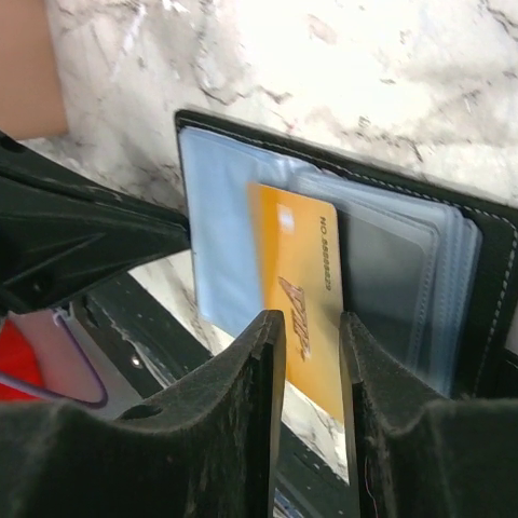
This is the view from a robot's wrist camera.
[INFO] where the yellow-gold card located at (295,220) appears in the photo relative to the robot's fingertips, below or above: above
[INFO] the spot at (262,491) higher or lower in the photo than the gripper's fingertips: lower
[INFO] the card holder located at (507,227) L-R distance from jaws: right: 5 cm
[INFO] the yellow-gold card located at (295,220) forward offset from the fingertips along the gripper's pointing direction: 3 cm
